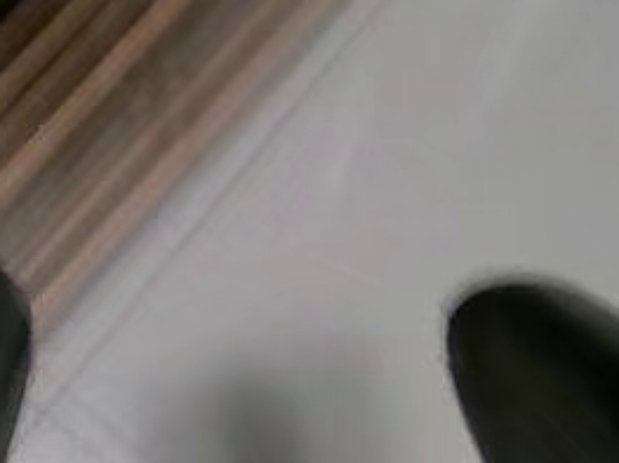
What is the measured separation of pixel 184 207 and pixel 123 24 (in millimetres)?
180

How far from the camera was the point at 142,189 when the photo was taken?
0.69m

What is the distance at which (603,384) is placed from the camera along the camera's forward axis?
8.0cm

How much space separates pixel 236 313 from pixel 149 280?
0.222ft

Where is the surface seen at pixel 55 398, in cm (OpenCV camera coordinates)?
(-18.4, 12.2, 67.9)

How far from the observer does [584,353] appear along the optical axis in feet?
0.28

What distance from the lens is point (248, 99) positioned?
0.74 m

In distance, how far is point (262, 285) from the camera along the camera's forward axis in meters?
0.70

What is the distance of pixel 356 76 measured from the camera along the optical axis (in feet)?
2.50

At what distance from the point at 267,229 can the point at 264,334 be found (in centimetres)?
7.9

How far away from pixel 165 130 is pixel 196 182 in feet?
0.15

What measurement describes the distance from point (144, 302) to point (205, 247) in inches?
2.37

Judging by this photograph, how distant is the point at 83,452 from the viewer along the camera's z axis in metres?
0.67

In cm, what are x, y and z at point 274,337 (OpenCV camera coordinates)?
(-2.7, 7.6, 69.5)

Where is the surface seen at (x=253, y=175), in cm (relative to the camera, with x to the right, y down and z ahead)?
(-4.4, -4.2, 72.7)

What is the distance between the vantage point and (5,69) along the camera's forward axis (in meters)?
0.55

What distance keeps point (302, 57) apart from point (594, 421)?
2.290 feet

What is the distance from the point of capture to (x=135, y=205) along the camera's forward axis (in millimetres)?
692
